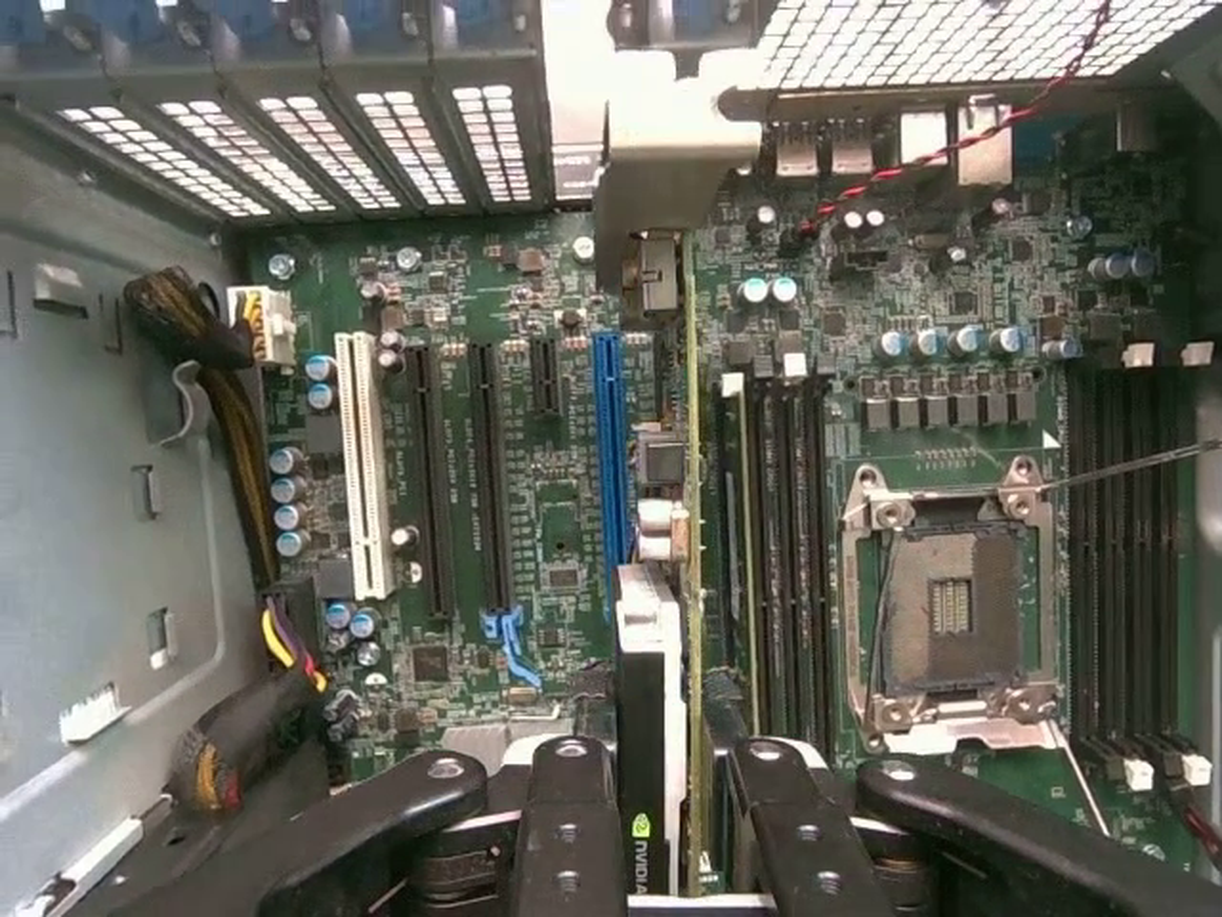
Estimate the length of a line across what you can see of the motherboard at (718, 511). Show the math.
Physical span ≈ 31.0 cm
Endpoints: (277, 511), (1182, 511)
Apparent span = 1182 - 277 = 905 px
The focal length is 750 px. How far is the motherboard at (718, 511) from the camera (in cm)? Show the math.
Depth = focal length * physical span / apparent span = 750 * 31.0 / 905 = 25.7 cm
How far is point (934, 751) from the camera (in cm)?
25.4
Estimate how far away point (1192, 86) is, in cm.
20.9
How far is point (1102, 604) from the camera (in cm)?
26.3
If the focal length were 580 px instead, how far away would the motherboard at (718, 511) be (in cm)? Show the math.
Depth = focal length * physical span / apparent span = 580 * 31.0 / 905 = 19.9 cm
